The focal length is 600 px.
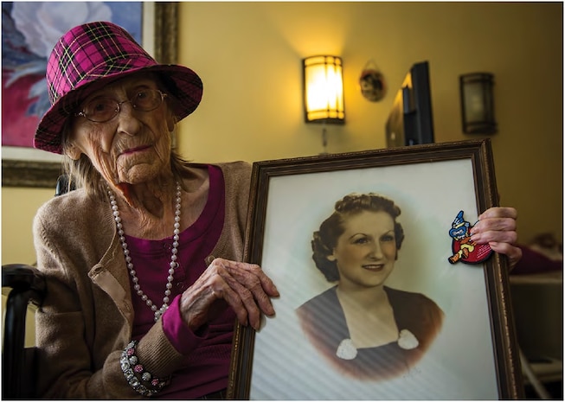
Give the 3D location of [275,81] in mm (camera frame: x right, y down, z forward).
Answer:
(-37, -645, 3250)

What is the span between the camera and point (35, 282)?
3.61ft

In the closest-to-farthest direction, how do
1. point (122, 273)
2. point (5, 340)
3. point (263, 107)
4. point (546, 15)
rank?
1. point (5, 340)
2. point (122, 273)
3. point (263, 107)
4. point (546, 15)

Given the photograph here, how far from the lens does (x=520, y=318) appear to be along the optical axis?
10.1ft

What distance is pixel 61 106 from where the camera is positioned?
1.18 meters

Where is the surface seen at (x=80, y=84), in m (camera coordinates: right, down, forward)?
(-0.38, -0.22, 1.13)

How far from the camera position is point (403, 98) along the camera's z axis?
2.61 meters

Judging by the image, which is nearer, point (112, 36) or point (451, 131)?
point (112, 36)

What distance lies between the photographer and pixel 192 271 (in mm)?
1247

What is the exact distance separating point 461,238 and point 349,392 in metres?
0.28

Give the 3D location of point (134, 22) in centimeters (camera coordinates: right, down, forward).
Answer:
(-73, -88, 296)

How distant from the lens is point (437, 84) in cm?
358

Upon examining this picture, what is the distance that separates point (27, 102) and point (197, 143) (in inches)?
32.2

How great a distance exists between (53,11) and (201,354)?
228 centimetres

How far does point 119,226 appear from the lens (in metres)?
1.27

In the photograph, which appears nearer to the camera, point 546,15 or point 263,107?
point 263,107

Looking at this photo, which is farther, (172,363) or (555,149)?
(555,149)

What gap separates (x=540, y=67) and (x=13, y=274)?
3.53 meters

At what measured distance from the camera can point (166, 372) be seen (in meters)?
1.04

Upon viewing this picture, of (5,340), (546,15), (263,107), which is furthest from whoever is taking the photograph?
(546,15)

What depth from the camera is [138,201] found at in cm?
130

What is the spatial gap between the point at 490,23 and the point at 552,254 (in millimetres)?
1441

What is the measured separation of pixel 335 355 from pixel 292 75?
258 cm
